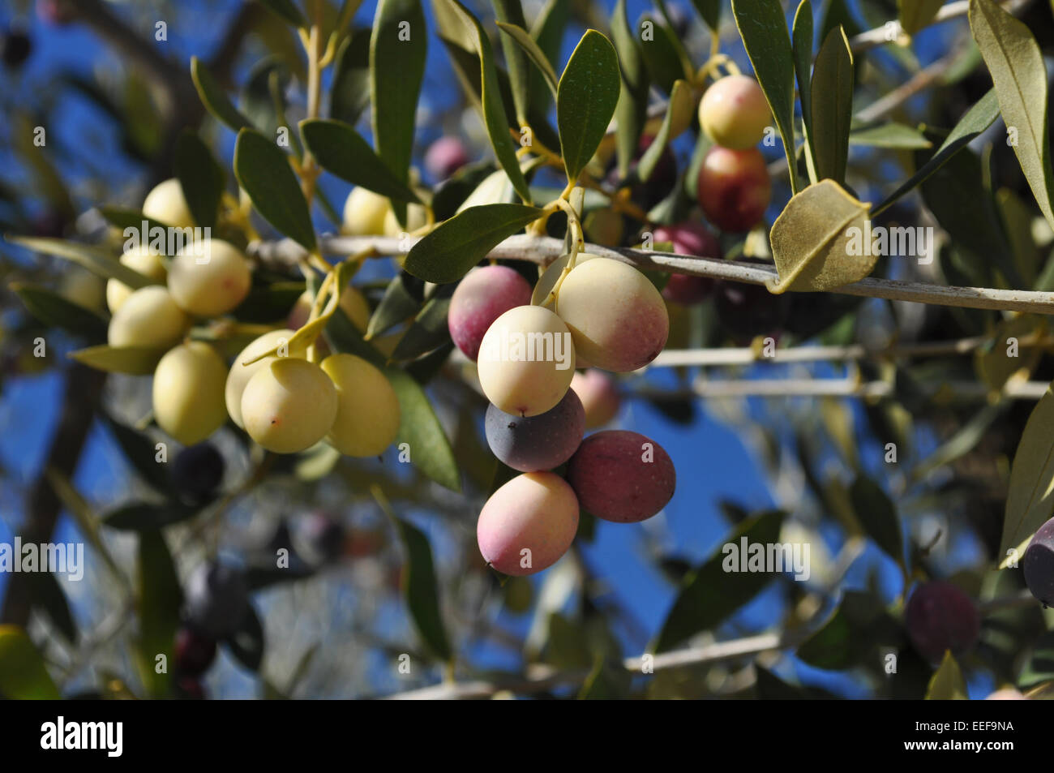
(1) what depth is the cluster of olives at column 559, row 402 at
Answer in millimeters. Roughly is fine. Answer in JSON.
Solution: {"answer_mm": 253}
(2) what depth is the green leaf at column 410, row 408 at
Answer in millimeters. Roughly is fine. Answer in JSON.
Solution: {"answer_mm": 294}
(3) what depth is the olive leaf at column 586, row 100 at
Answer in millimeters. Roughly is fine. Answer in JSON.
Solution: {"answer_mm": 258}
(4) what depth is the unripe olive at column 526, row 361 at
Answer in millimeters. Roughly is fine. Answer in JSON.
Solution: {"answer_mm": 232}
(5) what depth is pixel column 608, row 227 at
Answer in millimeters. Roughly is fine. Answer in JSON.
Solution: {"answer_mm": 336}
